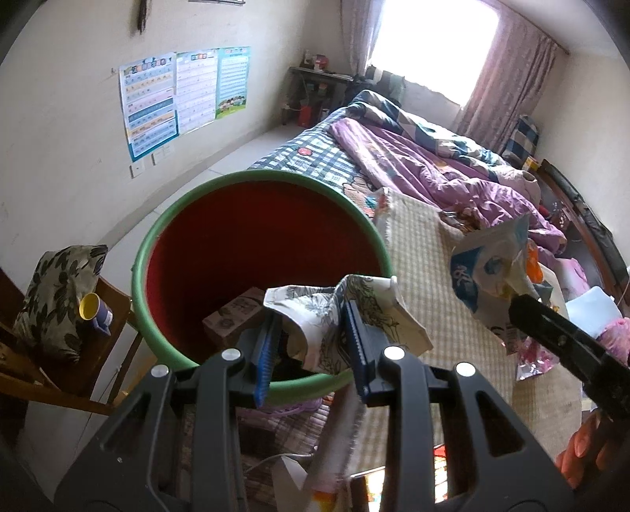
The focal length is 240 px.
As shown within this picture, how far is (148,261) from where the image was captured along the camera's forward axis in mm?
178

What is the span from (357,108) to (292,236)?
1.570m

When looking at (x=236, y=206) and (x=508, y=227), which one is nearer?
(x=508, y=227)

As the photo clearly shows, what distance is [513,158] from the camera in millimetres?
1838

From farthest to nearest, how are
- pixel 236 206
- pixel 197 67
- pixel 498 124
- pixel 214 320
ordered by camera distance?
pixel 498 124, pixel 197 67, pixel 214 320, pixel 236 206

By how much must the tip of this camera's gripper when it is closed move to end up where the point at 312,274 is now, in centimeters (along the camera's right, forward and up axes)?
(-0.2, 19.6, -0.2)

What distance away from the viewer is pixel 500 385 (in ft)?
0.645

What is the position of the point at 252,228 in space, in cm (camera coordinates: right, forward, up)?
(-7.8, 30.1, 2.3)

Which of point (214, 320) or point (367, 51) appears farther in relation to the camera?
point (367, 51)

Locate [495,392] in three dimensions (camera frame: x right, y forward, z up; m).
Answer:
(0.055, 0.048, -0.044)

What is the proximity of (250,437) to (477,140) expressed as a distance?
315.0 centimetres

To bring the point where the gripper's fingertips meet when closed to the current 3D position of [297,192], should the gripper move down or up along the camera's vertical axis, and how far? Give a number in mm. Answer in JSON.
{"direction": "up", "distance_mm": 98}

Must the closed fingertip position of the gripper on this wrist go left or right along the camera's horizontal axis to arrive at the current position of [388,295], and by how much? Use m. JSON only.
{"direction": "right", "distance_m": 0.038}

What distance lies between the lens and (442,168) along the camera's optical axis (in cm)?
129.6

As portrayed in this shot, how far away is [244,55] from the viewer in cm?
140.1

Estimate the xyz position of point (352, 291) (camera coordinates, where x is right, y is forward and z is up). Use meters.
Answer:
(0.020, 0.120, -0.022)

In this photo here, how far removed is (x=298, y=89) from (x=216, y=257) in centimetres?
278.4

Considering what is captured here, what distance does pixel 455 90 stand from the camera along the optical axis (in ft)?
6.380

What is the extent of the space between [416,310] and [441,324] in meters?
0.039

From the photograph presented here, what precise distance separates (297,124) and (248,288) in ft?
8.950

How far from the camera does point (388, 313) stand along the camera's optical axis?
0.386ft

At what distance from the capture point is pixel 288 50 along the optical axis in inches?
73.82

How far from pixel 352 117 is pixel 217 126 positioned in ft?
3.373

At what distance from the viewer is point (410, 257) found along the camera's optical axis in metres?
0.312

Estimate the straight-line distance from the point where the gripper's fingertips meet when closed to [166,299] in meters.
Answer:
0.165

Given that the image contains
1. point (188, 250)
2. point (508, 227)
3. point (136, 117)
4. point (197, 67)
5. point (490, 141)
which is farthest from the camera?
point (490, 141)

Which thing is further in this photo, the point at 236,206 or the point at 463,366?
the point at 236,206
